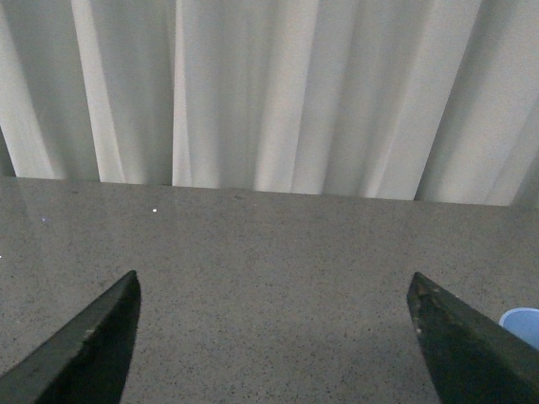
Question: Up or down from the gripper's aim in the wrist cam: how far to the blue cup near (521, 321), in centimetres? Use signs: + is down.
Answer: 17.9

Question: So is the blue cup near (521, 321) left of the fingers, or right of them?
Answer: right

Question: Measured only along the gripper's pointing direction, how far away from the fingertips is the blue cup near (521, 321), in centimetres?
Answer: 15.3

